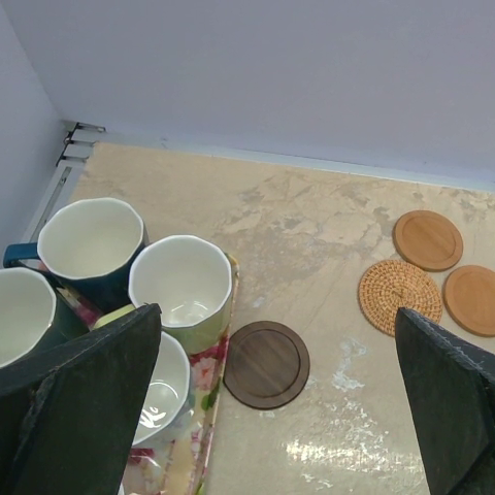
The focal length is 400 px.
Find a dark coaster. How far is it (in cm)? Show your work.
Position in the image: (266, 375)
Edges: (261, 409), (274, 322)
Size in the image = √((274 − 261)² + (409 − 322)²) = 88 px
True size ≈ 8.8 cm
Depth = focal length × true size / size in the image = 400 × 8.8 / 88 = 40.0 cm
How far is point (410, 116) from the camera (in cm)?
51.4
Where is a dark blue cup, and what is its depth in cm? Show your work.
Position in the image: (88, 246)
Edges: (63, 286), (103, 198)
Size in the image = √((103 − 63)² + (286 − 198)²) = 97 px
True size ≈ 8.3 cm
Depth = focal length × true size / size in the image = 400 × 8.3 / 97 = 34.2 cm
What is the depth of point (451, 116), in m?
0.509
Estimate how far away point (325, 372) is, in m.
0.415
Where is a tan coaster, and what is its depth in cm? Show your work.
Position in the image: (427, 239)
Edges: (396, 224), (460, 256)
Size in the image = √((460 − 396)² + (256 − 224)²) = 72 px
True size ≈ 8.8 cm
Depth = focal length × true size / size in the image = 400 × 8.8 / 72 = 48.9 cm
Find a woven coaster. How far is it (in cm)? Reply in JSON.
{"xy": [392, 284], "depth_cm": 47.2}
